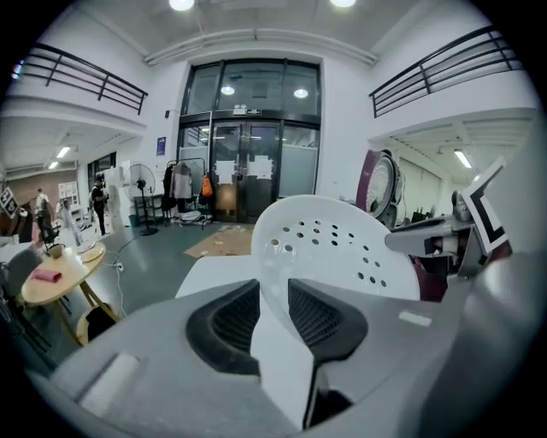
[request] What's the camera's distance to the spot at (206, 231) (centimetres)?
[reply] 250.9 centimetres.
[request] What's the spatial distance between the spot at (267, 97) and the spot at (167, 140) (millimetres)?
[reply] 2607 millimetres.
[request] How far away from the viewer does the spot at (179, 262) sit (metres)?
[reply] 1.476 metres.
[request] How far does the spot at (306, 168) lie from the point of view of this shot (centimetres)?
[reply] 290.5 centimetres.
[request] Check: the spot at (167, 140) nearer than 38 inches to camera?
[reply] No.
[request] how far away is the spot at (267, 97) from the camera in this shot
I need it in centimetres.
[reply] 241.1 centimetres.
